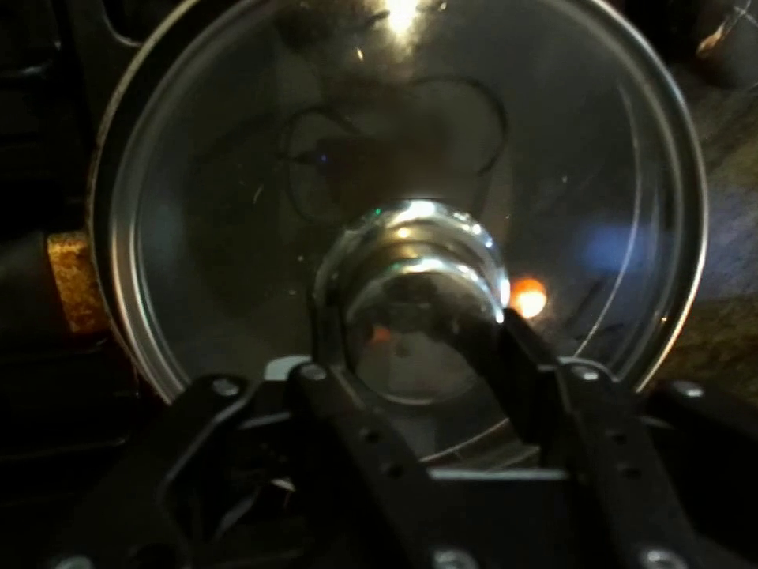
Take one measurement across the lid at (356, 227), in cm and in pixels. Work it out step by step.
True span: about 19.7 cm
Edges: (95, 227), (705, 227)
Span in pixels = 705 - 95 = 610 px
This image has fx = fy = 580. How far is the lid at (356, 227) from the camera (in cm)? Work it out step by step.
Depth = focal length * true span / span in pixels = 580 * 19.7 / 610 = 18.7 cm
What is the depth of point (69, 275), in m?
0.204
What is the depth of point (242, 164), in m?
0.182
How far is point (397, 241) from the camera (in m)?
0.166
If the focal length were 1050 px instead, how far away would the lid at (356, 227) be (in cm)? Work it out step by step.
Depth = focal length * true span / span in pixels = 1050 * 19.7 / 610 = 33.9 cm
